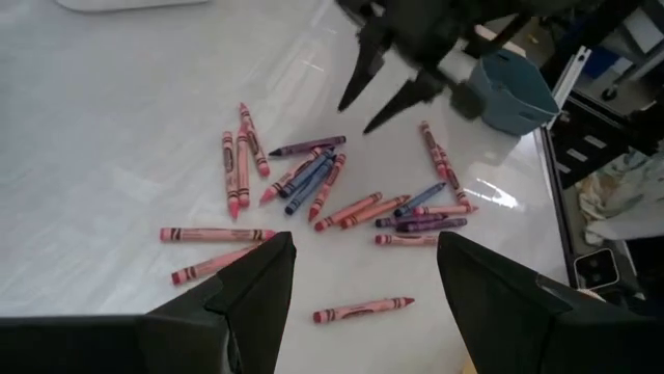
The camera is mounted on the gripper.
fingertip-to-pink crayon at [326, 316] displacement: Left 1.7 cm, down 12.5 cm, forward 11.5 cm.
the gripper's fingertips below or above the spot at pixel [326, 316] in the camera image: Above.
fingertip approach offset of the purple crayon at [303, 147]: 25.5 cm.
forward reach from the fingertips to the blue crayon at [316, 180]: 22.4 cm.
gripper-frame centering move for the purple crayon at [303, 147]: Left 4.4 cm, down 2.3 cm.
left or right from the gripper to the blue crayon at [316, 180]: Left.
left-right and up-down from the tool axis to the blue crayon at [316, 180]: Left 2.9 cm, down 5.0 cm.
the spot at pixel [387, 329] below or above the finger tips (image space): Below.
